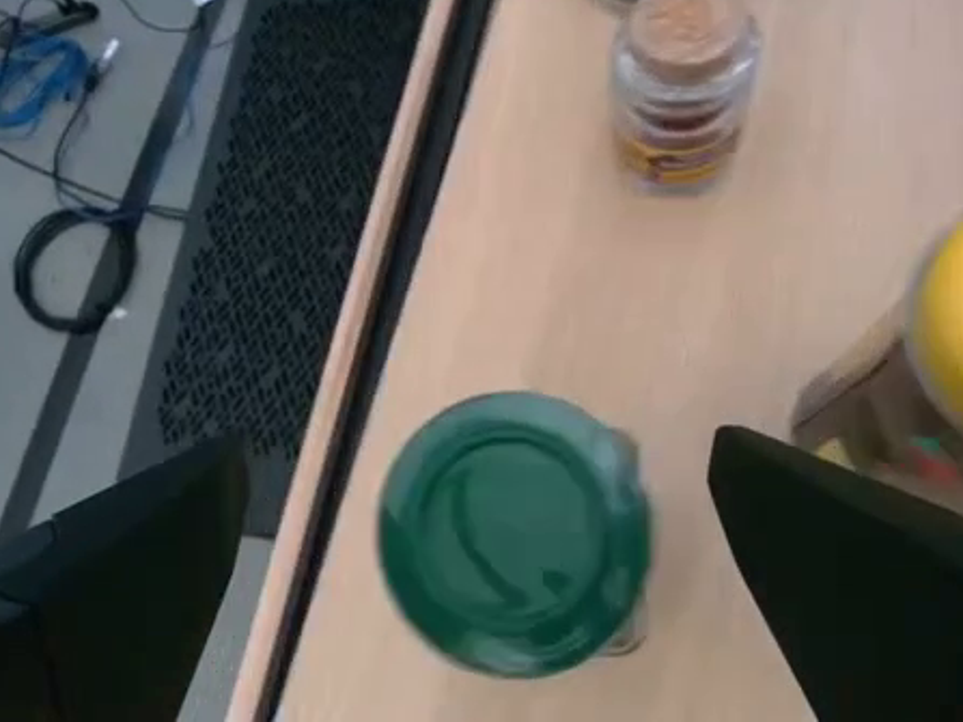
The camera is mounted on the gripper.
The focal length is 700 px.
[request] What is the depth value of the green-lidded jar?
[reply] Approx. 10.9 centimetres
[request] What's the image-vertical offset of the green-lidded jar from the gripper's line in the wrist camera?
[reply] 0.9 centimetres down
